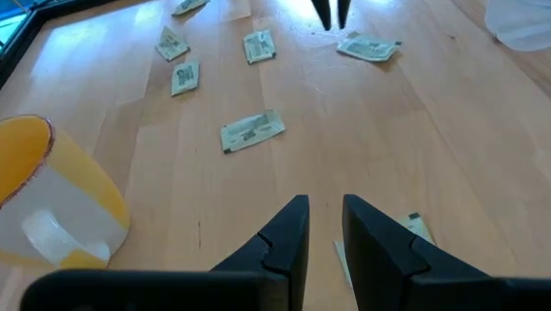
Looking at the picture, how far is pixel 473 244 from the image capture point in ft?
0.646

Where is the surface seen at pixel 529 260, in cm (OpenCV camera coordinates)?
(15.5, 6.4, 18.4)

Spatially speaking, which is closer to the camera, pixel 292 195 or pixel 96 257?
pixel 96 257

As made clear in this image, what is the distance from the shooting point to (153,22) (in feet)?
1.619

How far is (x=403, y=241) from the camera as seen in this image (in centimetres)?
6.9

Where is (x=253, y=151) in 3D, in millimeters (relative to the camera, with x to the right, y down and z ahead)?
(-20, -4, 288)

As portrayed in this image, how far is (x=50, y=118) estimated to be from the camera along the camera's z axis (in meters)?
0.396

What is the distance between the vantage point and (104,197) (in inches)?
9.07

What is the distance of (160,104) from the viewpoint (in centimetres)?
36.2

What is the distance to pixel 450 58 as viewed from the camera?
0.302 meters

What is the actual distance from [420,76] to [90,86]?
403 millimetres

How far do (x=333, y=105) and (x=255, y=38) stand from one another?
16.5 centimetres

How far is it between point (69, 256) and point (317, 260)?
15.0 centimetres

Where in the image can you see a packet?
(415, 231)

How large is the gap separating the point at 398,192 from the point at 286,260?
0.628ft

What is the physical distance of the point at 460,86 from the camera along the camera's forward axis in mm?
278

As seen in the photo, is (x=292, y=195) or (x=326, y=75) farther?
(x=326, y=75)
